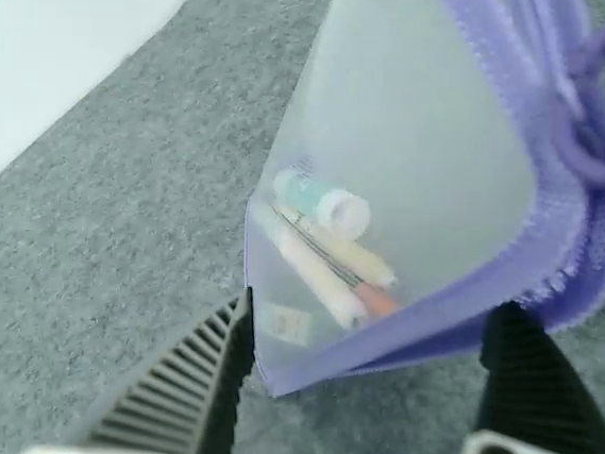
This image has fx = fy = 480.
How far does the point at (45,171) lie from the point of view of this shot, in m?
0.419 metres or so.

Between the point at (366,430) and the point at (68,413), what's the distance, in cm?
17.9 centimetres

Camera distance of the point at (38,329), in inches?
Around 12.8 inches.

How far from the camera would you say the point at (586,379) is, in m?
Roughly 0.219 metres.

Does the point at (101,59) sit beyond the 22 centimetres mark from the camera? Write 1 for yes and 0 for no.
1

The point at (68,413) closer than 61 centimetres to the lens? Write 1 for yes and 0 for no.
1

